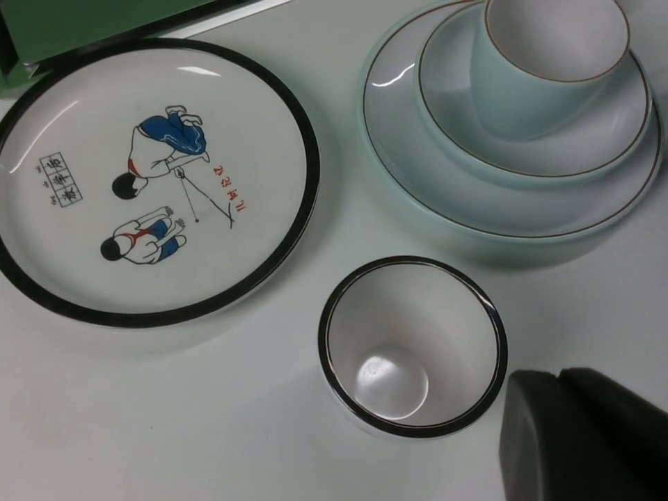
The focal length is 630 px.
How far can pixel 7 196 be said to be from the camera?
350mm

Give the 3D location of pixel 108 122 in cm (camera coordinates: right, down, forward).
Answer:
(-13.8, -7.8, 38.1)

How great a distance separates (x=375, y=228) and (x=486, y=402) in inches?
5.54

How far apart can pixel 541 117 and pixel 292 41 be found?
177 mm

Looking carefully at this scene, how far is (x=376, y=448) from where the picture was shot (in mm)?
312

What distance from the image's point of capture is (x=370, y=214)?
0.373 meters

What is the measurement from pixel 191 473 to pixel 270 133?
0.645 ft

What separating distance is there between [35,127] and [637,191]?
35.2 centimetres

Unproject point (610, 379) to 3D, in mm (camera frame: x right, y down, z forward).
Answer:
(143, 67, 331)

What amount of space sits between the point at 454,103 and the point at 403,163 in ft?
0.167

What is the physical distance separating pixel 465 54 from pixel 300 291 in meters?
0.177

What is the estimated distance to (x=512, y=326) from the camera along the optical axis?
34.6 centimetres

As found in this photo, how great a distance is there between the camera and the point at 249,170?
37.3cm

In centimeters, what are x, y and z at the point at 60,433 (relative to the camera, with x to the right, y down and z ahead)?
(-13.6, 9.1, 30.8)

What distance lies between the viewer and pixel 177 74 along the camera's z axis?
39.4 centimetres

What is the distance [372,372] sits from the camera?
1.054 ft

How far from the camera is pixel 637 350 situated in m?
0.343

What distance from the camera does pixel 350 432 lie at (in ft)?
1.035

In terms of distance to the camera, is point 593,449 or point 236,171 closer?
point 593,449

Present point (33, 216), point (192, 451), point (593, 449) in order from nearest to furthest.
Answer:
point (593, 449), point (192, 451), point (33, 216)

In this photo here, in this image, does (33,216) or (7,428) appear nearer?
(7,428)

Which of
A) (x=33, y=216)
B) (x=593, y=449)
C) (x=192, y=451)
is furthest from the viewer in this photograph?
(x=33, y=216)

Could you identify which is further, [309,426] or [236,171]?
[236,171]
